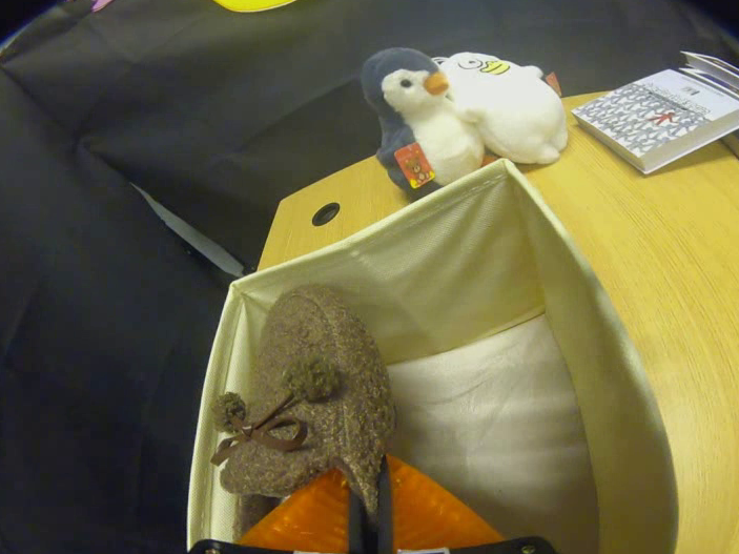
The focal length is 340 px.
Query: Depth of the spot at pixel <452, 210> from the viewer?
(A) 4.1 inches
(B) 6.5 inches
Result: B
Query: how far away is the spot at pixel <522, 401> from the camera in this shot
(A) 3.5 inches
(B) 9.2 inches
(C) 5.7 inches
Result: B
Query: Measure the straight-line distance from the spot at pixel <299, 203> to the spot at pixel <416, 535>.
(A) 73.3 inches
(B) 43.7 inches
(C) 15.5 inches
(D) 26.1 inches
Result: D
